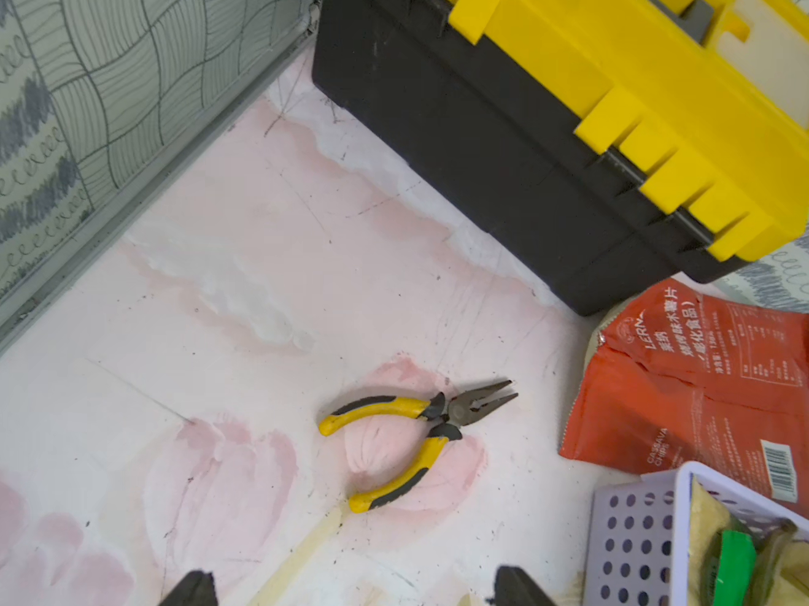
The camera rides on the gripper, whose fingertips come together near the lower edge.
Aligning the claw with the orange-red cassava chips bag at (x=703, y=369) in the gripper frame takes 33 cm right and 10 cm down.
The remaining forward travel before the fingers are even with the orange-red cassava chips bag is 28 cm.
